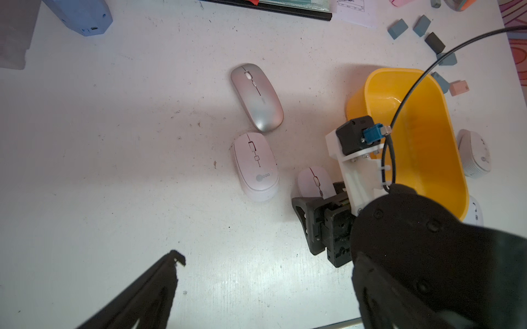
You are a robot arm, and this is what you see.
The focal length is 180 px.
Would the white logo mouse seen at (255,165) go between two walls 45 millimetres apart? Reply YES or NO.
NO

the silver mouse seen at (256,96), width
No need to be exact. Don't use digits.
fifty-eight millimetres

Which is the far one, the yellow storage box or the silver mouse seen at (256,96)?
the yellow storage box

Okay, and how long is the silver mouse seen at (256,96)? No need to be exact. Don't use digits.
one hundred twelve millimetres

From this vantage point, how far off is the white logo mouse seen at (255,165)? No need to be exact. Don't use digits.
two hundred sixty-four millimetres

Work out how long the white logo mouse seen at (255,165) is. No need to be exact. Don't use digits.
one hundred millimetres

